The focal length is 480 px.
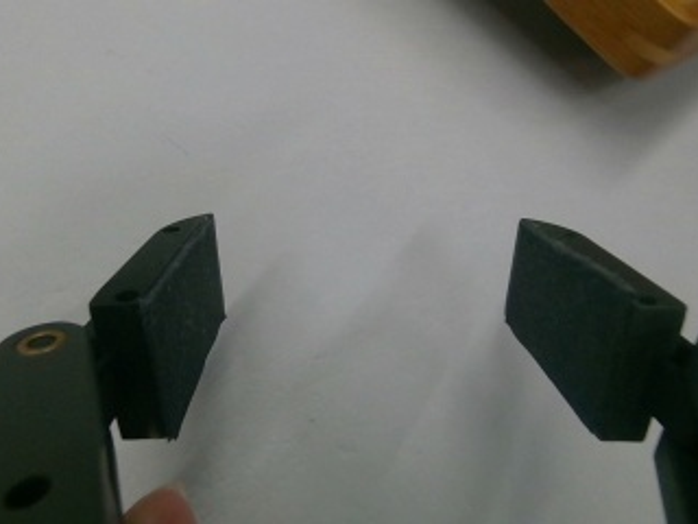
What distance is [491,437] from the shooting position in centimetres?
11.1

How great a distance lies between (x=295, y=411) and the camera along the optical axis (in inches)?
4.27

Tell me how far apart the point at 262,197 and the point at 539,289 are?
78 mm

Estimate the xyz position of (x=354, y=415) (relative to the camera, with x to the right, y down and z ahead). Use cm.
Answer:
(0.1, 3.6, 11.0)

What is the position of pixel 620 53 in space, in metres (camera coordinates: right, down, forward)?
(0.084, -0.065, 0.149)

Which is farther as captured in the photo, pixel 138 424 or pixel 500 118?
pixel 500 118

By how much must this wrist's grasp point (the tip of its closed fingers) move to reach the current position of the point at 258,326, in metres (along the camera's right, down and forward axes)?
(-0.024, 0.021, 0.010)

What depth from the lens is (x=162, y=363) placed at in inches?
2.76

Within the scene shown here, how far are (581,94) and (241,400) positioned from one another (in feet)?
0.510

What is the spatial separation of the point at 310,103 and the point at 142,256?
0.095 meters

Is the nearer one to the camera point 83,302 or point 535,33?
point 83,302

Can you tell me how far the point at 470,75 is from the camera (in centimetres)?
17.0

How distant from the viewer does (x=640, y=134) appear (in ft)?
0.542

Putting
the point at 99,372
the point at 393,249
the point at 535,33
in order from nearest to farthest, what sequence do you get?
the point at 99,372
the point at 393,249
the point at 535,33

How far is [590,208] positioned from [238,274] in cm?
10.7

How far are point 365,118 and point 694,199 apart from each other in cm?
10.9

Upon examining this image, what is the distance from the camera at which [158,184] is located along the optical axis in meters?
0.134

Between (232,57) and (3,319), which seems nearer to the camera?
(3,319)

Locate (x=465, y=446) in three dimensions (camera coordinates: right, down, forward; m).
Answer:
(0.027, 0.042, 0.109)

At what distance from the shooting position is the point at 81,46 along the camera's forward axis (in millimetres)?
156

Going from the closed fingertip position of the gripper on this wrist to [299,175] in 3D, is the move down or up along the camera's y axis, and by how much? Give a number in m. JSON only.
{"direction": "up", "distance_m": 0.021}

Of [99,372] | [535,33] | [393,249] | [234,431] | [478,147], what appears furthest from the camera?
[535,33]

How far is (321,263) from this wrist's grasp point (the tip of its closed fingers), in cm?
2.2

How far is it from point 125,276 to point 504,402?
0.090 m

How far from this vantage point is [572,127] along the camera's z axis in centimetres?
16.3

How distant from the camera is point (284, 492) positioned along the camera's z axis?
10.0 centimetres

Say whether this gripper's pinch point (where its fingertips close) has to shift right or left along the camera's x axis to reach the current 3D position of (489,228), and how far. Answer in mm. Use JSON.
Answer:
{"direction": "right", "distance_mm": 40}
